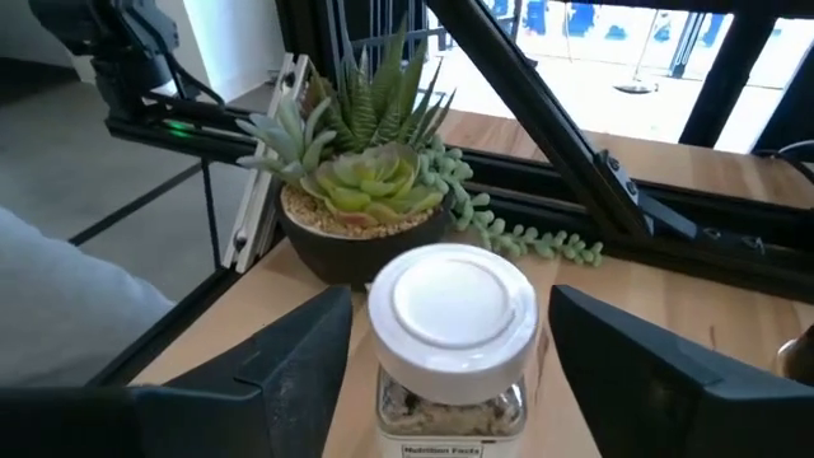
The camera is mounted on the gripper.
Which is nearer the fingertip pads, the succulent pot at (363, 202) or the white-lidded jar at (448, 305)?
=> Among the succulent pot at (363, 202) and the white-lidded jar at (448, 305), the end effector's fingertips are closer to the white-lidded jar.
